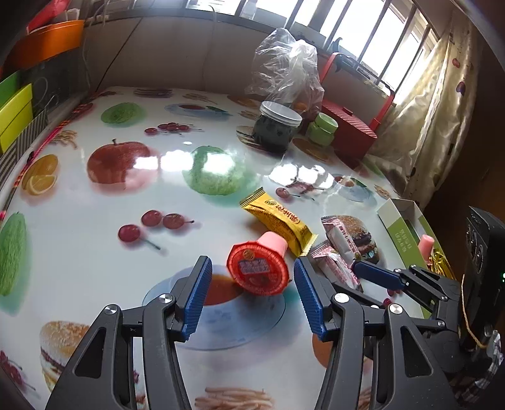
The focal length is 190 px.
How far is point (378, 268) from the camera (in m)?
0.156
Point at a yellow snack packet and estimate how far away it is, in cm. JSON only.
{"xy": [279, 219], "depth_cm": 17.6}
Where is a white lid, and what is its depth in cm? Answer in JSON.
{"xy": [279, 113], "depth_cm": 26.5}
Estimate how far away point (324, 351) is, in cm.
12.5
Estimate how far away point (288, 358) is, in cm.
11.6
